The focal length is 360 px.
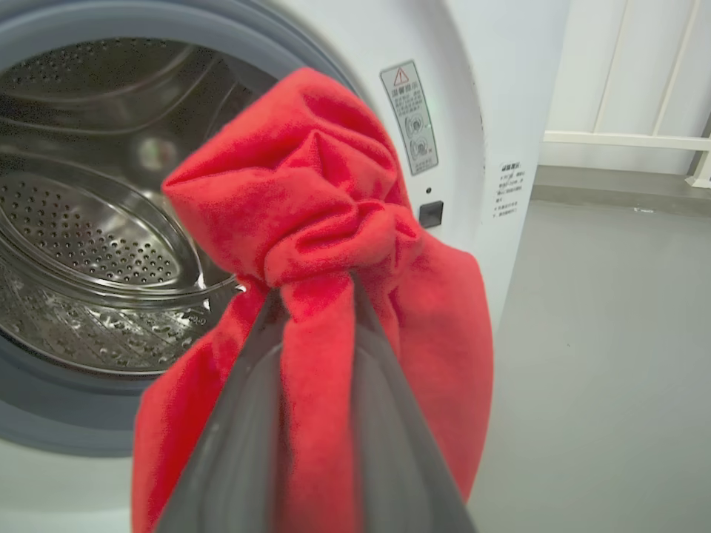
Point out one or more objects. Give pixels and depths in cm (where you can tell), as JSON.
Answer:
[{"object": "steel drum", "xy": [73, 221], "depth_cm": 53.4}, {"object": "bright red garment", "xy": [311, 192]}]

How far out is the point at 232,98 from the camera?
21.78 inches

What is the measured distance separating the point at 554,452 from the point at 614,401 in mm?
184

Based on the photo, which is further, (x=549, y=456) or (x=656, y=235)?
(x=656, y=235)

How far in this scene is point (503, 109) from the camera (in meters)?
0.278

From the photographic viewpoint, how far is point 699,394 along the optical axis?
0.729 m

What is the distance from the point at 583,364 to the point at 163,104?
928mm

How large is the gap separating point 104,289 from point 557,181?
172.9 centimetres

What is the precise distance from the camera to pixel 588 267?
111.4 centimetres

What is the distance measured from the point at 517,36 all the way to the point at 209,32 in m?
0.204

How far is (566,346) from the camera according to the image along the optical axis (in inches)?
33.58

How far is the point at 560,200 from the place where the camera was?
1527mm

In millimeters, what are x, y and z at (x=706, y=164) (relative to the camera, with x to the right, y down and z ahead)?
(1565, -455, 1686)

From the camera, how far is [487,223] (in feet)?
1.081

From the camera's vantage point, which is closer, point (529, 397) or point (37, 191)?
point (37, 191)

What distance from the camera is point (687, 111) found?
1.689 metres

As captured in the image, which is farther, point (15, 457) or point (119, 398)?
point (119, 398)

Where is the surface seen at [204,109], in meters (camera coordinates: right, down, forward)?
(-0.232, -0.242, 0.538)
